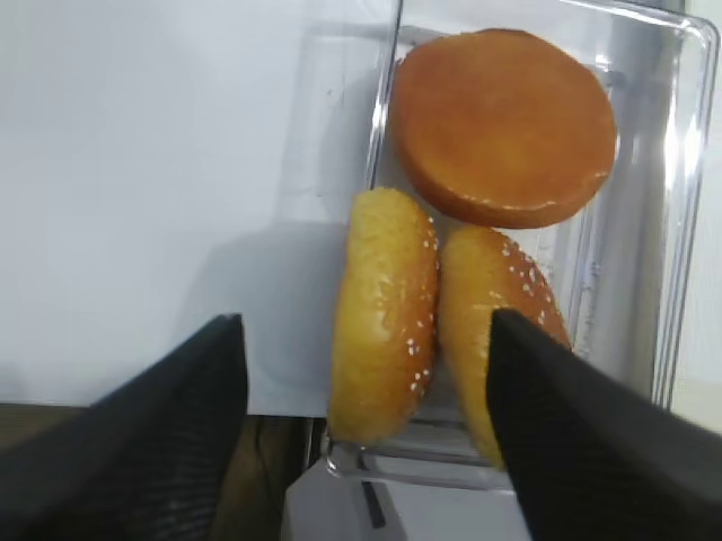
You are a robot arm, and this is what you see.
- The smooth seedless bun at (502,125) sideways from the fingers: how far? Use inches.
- 2 inches to the right
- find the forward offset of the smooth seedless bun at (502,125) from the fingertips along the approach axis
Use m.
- Approximately 0.12 metres
